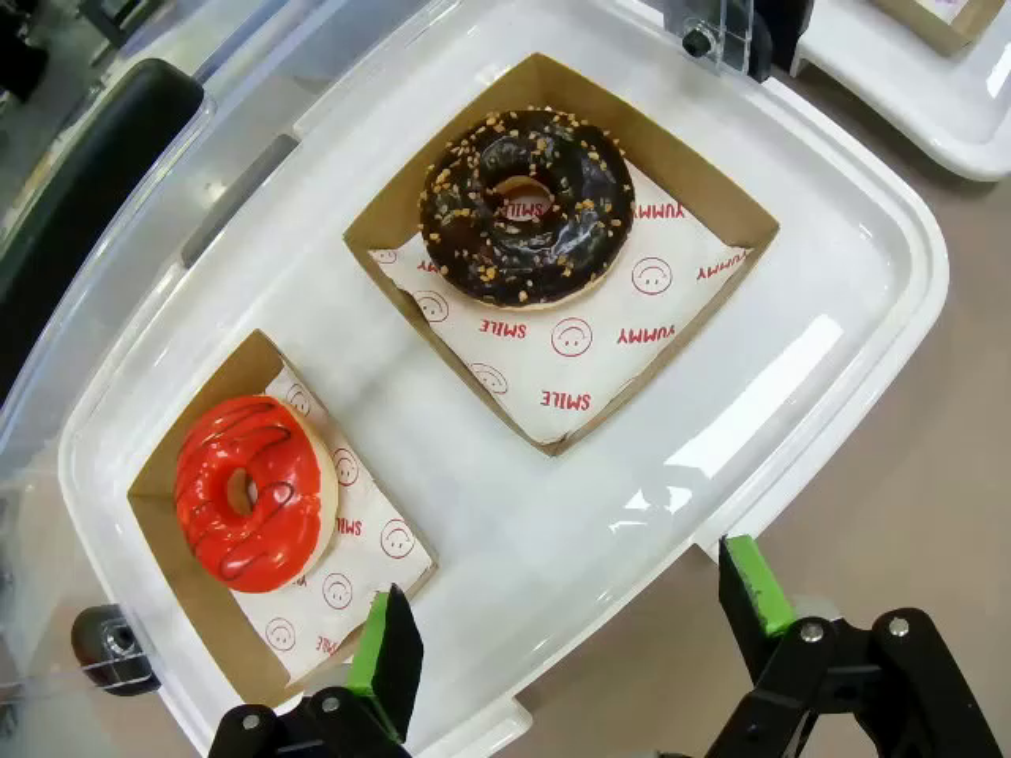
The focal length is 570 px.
distance camera the chocolate donut at (503, 261)
[millimeters] Roughly is fine. Reply in plain English.
The distance between the lens and the chocolate donut at (503, 261) is 236 mm.
Looking at this photo, what's the depth of the white tray at (545, 544) (millimeters)? Roughly is fine. Reply in plain English.
The white tray at (545, 544) sits 239 mm from the camera.
Check whether the chocolate donut at (503, 261) measures more than 190 mm from side to side. True or false?
False.
What's the as-the-crow-flies distance from the brown cardboard box at (539, 82) to the white tray at (545, 544) (millimeters)? Roughly is fine. Reply in plain English.
The segment joining the brown cardboard box at (539, 82) and the white tray at (545, 544) has a length of 220 mm.
camera to the red donut at (258, 551) distance pls
[millimeters] Roughly is fine. Reply in plain English.
Measured from the camera, the red donut at (258, 551) is 243 mm away.
Give me the depth of the brown cardboard box at (539, 82). [millimeters] Roughly is fine. Reply in plain English.
In this image, the depth of the brown cardboard box at (539, 82) is roughly 259 mm.
